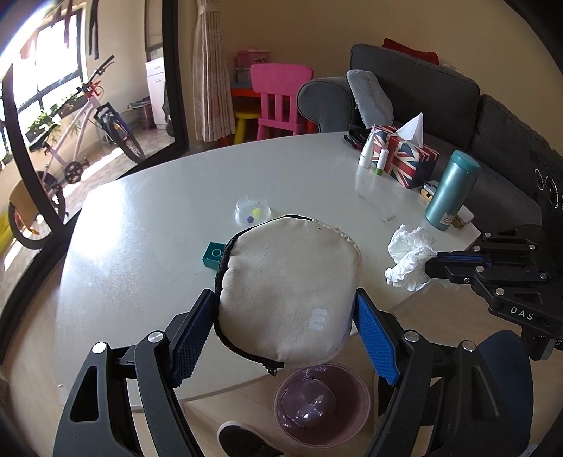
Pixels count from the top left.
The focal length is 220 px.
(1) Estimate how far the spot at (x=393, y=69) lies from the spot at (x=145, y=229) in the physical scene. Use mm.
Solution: 1305mm
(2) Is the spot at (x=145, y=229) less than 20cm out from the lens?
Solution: nope
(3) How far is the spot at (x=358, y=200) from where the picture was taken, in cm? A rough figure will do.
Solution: 41cm
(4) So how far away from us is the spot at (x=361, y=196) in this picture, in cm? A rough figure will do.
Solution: 42cm
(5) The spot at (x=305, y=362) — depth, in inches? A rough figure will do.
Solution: 4in
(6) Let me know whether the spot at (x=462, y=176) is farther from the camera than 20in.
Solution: nope
